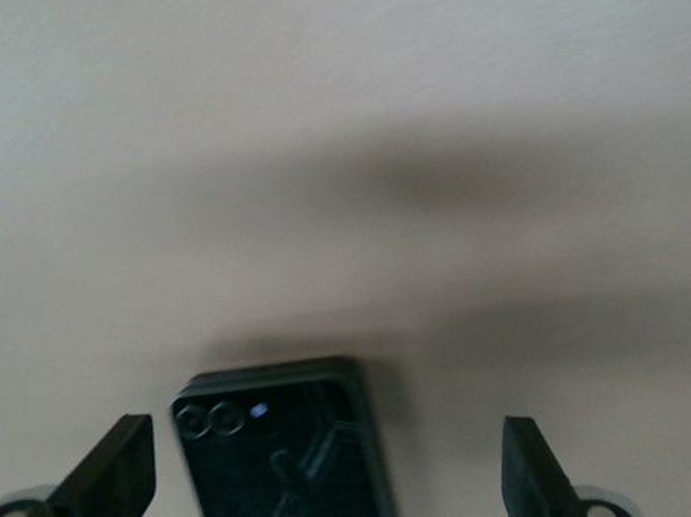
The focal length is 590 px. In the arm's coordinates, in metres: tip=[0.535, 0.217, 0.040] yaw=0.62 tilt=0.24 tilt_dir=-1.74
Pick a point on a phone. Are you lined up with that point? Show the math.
Phone: at (278, 439)
Going straight down, the gripper lands at: (361, 346)
Error right in the image ~ -0.028 m
Error up in the image ~ -0.031 m
Image right, in the arm's axes = (cos(yaw), sin(yaw)) = (cos(0.62), sin(0.62)) = (0.814, 0.581)
Image up, in the arm's axes = (-sin(yaw), cos(yaw)) = (-0.581, 0.814)
Move = error right * image right + error up * image up = -0.028 * (0.814, 0.581) + (-0.031) * (-0.581, 0.814) = (-0.005, -0.042) m
New position = tip + move = (0.535, 0.217) + (-0.005, -0.042) = (0.530, 0.175) m
Length of the move = sqrt((-0.005)**2 + (-0.042)**2) = 0.042 m
Lined up (within 0.02 m)? 0.042 >= 0.02, so no
